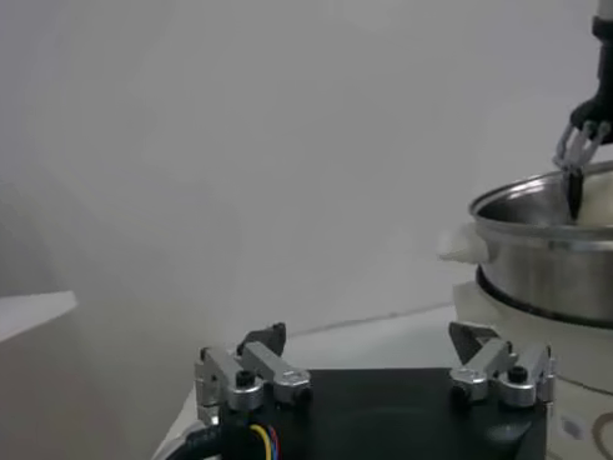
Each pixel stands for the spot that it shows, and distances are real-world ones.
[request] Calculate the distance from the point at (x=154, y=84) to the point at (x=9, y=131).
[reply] 25 cm
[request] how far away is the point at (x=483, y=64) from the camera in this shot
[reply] 62 cm
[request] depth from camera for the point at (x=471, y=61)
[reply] 63 cm
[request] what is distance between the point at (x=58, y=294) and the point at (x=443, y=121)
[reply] 59 cm
